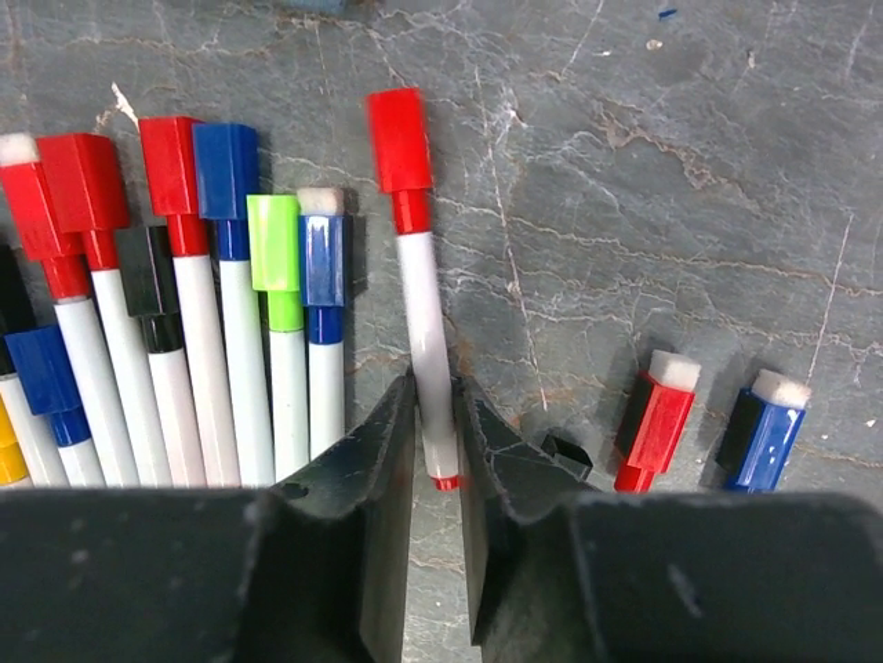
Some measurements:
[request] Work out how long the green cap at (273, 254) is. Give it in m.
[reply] roughly 0.034 meters
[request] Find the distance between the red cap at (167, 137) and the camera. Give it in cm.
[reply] roughly 12.9 centimeters
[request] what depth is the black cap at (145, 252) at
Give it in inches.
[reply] roughly 5.4 inches
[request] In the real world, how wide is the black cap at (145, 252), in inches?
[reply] roughly 0.5 inches
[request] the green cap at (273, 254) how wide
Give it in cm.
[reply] roughly 1.1 centimeters
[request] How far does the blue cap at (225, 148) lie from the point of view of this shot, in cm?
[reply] roughly 12.9 centimeters
